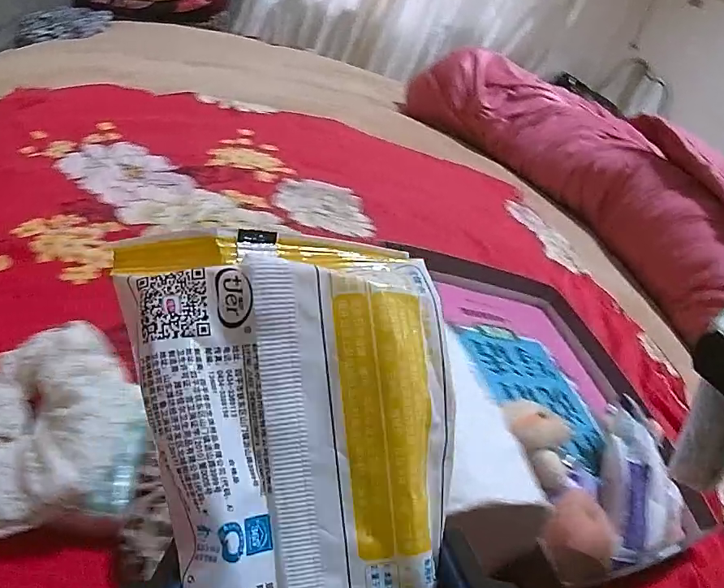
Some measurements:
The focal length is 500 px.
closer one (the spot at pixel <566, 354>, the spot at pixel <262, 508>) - the spot at pixel <262, 508>
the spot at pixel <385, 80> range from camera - 168 cm
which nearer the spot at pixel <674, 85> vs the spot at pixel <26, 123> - the spot at pixel <26, 123>
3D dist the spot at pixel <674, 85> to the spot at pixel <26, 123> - 343 cm
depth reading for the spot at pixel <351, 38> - 270 cm
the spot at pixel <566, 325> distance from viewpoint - 49 cm
